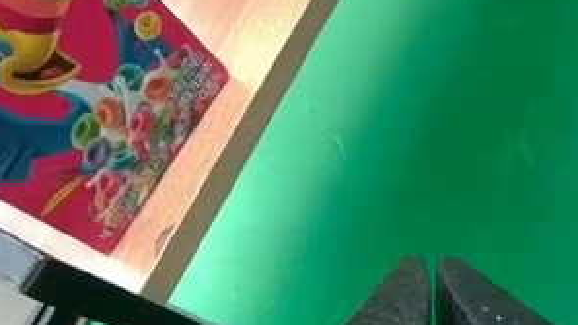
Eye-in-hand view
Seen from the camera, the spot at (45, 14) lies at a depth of seventeen centimetres.
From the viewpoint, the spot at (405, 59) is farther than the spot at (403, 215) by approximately five centimetres.
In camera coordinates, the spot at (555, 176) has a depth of twenty-nine centimetres.
